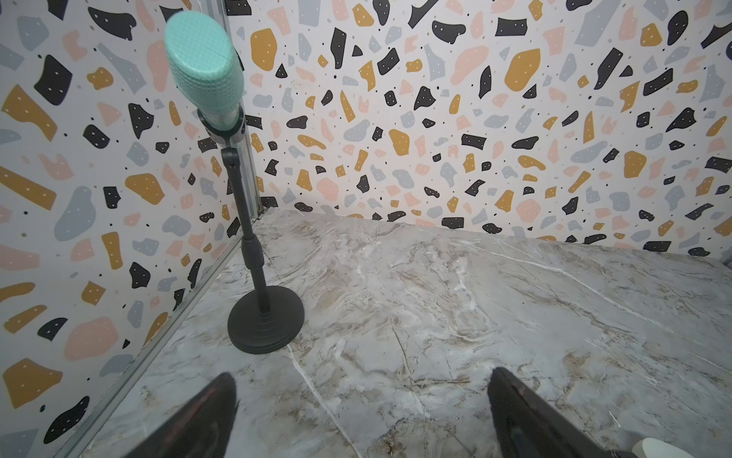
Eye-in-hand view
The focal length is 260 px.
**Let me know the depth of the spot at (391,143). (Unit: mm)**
582 millimetres

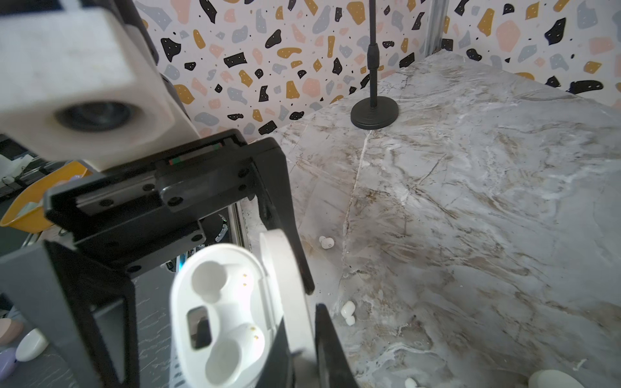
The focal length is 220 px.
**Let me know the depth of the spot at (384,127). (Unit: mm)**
515 millimetres

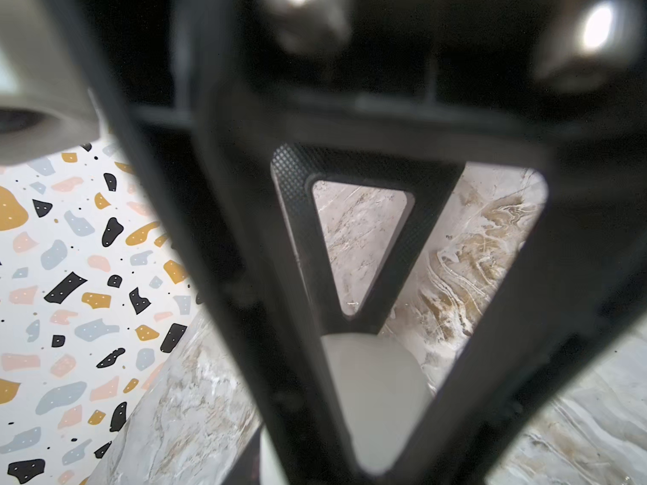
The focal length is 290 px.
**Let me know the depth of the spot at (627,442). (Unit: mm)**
160 millimetres

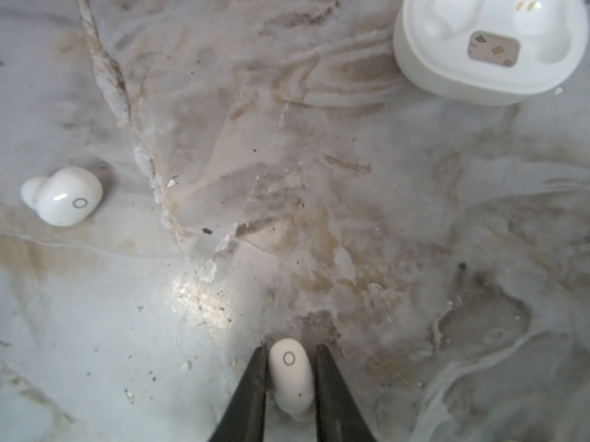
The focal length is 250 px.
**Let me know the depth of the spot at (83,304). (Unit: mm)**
98 millimetres

